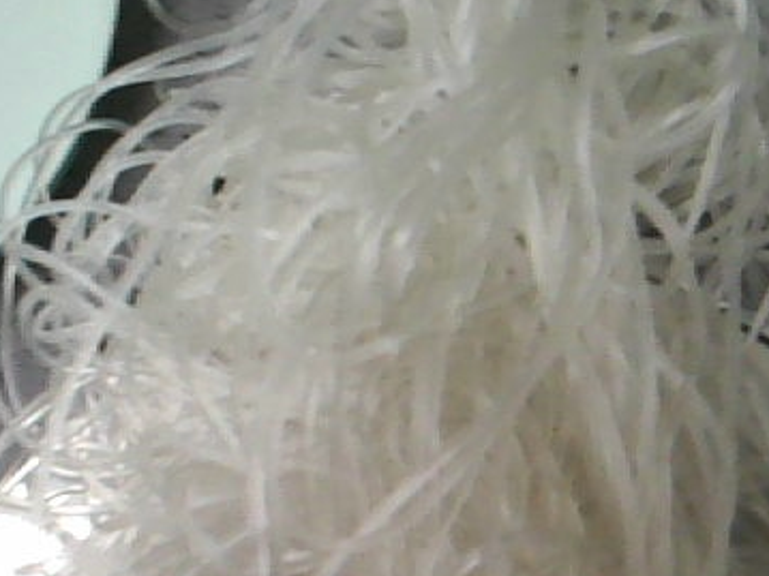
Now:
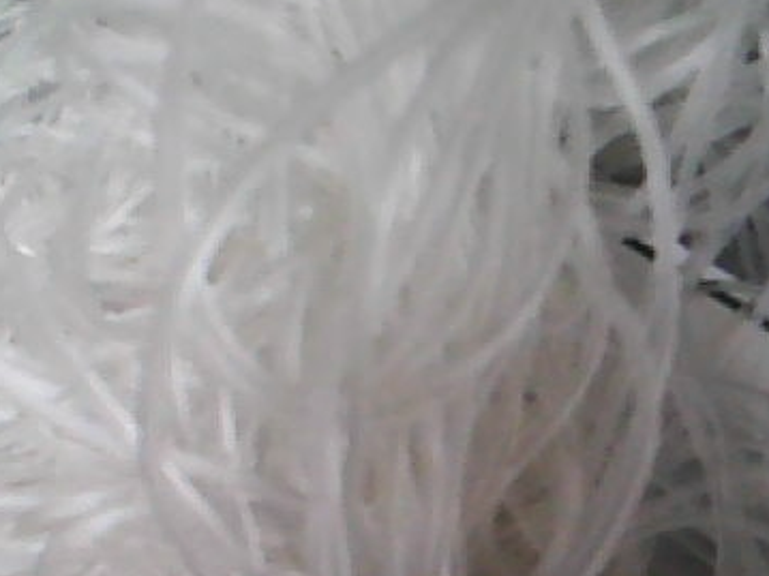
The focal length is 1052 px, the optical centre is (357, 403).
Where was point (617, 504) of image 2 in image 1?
[650, 463]
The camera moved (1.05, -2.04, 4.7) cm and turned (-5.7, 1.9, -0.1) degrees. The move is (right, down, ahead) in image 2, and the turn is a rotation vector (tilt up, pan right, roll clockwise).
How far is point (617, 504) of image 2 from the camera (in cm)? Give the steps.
Match in image 1: (650, 463)
Lens distortion: small
Corrected for the turn = (650, 463) rotated by (5.7, -1.9, 0.1) degrees = (612, 359)
Parallax in y = 359 - 504 = -145 px
Pixels from centre = 359 - 403 = -44 px
Depth = (focal length * move down - pixels from centre * move ahead) / parallax = (1052 * (-2.04) - (-44) * 4.7) / (-145) = (-2146.08 - (-206.8)) / (-145) = -1939.28 / (-145) = 13.4 cm
